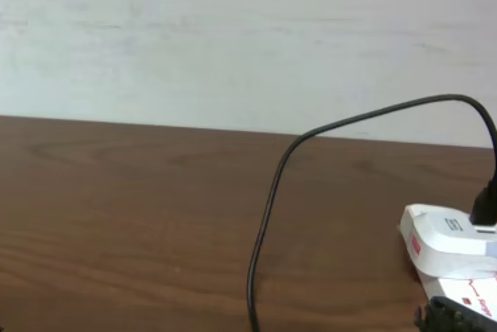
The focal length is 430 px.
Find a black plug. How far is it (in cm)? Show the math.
Pixel: (489, 200)
Endpoints: (481, 226), (495, 182)
Apparent size = sqrt((495 - 481)^2 + (226 - 182)^2) = 46 px
Real size: about 3.4 cm
Depth = focal length * real size / apparent size = 430 * 3.4 / 46 = 31.8 cm
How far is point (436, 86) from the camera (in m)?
0.548
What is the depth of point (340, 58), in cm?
55.0
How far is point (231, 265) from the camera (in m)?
0.371
